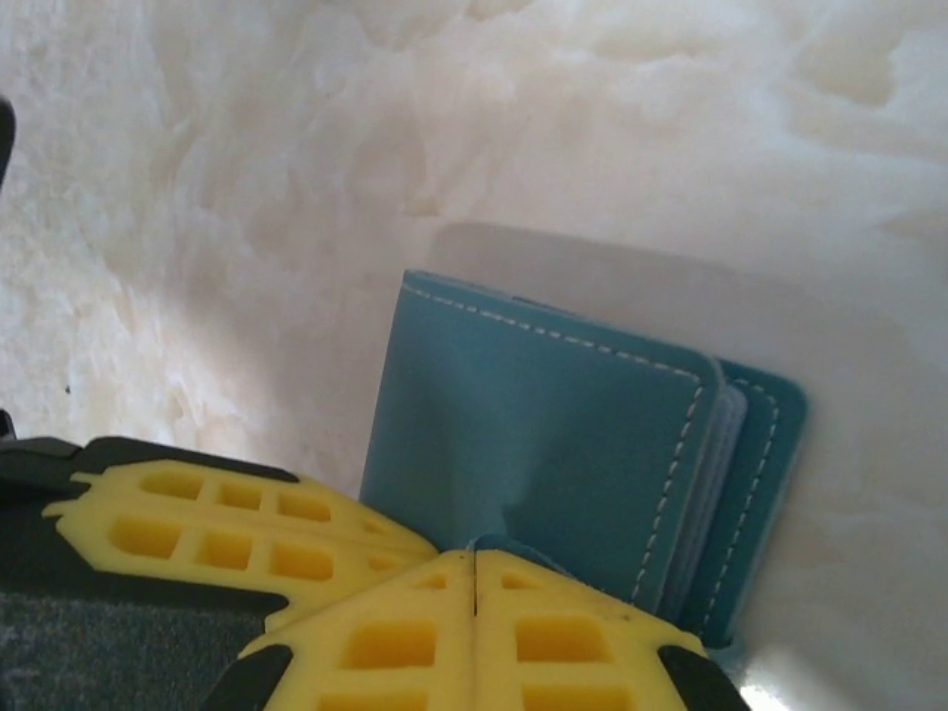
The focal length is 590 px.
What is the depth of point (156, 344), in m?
0.237
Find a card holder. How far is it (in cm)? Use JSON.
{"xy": [590, 443], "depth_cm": 9.3}
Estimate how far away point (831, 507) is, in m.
0.086
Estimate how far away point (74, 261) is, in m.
0.299
